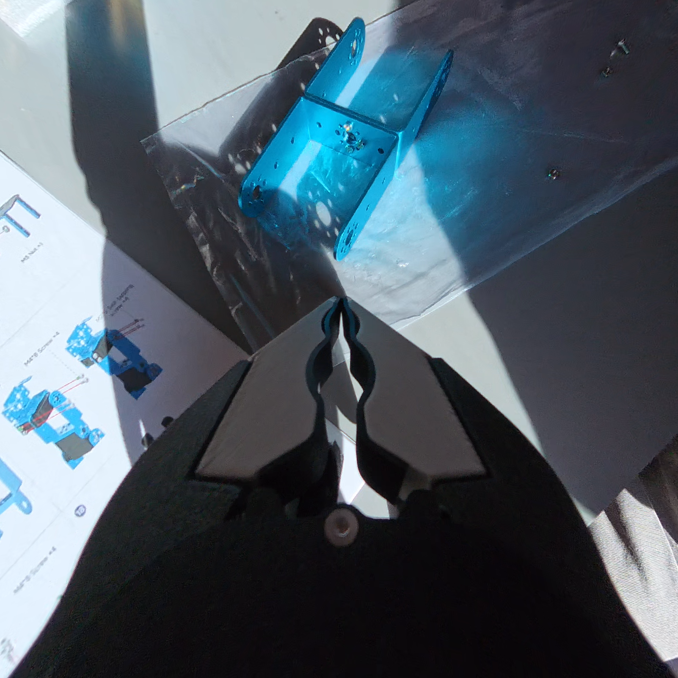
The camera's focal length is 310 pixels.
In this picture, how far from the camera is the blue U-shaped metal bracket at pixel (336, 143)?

16.6 cm

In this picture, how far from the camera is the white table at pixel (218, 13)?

19.5 cm

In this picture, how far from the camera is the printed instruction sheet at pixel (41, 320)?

16.4 cm

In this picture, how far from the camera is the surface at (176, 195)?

17.4 cm

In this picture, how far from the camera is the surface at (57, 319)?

16.4 cm

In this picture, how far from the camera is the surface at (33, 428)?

15.3 cm

